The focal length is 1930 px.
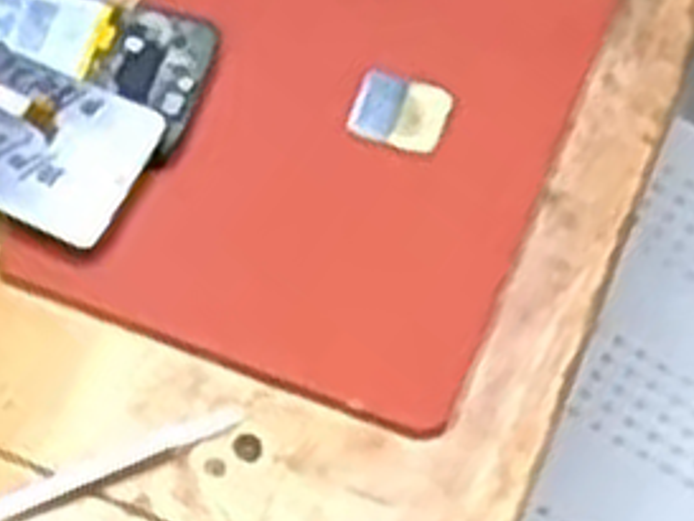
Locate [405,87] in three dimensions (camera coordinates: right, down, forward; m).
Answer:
(0.025, -0.076, 0.850)

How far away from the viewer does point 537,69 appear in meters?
0.87

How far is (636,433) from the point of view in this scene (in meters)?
1.11

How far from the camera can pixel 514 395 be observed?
79.5cm

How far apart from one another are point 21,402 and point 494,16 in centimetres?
27.7

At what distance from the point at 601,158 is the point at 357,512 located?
20.1 cm

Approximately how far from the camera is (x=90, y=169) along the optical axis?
80.3 centimetres

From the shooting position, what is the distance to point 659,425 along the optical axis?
1.12 meters

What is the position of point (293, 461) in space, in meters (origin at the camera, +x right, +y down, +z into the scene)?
(-0.021, 0.080, 0.772)

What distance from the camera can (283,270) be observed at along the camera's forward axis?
812 millimetres

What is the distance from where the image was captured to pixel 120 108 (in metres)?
0.82

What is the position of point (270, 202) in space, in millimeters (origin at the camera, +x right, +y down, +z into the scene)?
(-33, -25, 823)

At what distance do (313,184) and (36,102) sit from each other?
0.12 m

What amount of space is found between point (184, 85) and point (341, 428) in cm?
16.5

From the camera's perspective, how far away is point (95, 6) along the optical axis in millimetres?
841

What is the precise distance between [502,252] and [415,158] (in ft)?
0.18

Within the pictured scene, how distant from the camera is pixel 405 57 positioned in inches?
33.83

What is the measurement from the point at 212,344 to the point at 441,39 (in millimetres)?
179
